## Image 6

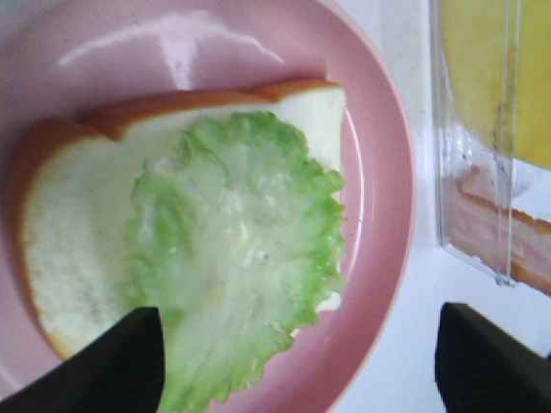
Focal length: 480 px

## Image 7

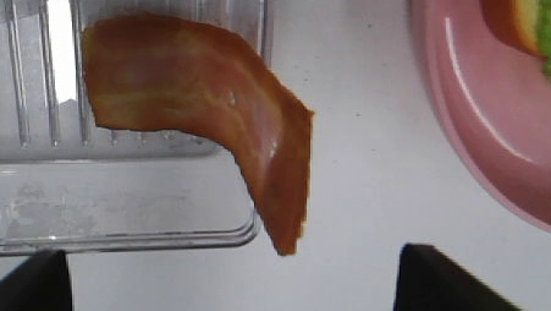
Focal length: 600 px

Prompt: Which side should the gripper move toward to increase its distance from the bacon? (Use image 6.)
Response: left

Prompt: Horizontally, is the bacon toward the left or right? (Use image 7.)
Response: left

